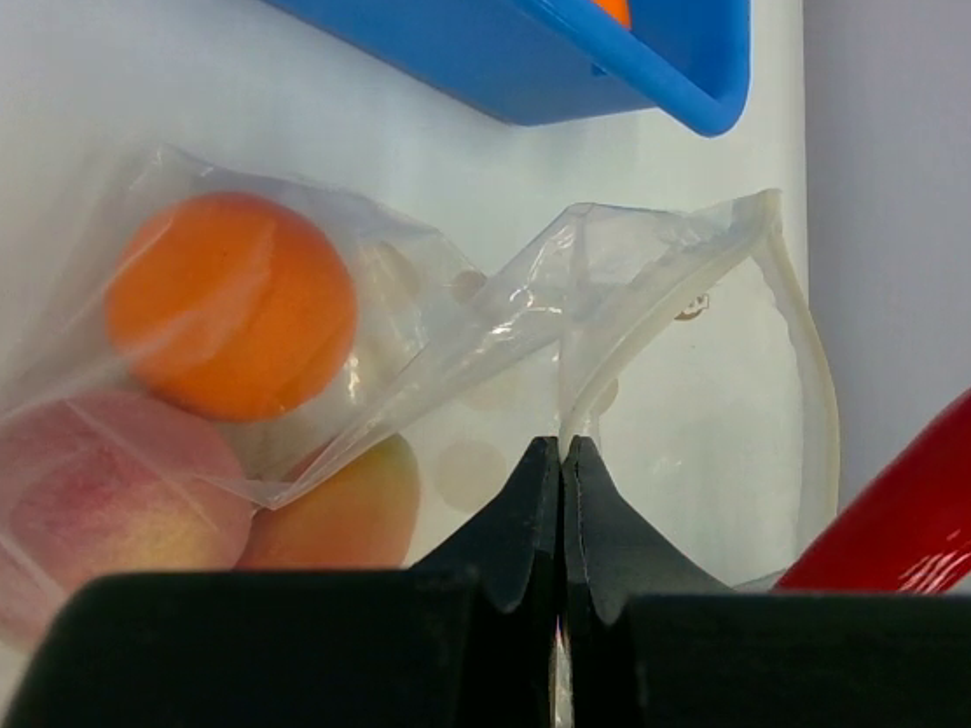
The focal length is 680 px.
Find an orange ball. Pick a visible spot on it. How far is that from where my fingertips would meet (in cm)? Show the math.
Where the fingertips would meet: at (561, 455), depth ≈ 14.9 cm
Orange ball: at (231, 309), depth ≈ 22.4 cm
Ahead = object depth - fingertip depth = 22.4 - 14.9 = 7.5 cm
Right of the fingertips ≈ -10.8 cm
Down from the fingertips ≈ -3.8 cm
Total distance = √(ahead² + right² + down²) = √(7.5² + (-10.8)² + (-3.8)²) = 13.7 cm
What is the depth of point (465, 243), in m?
0.361
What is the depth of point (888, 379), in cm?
69.7
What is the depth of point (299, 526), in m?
0.249
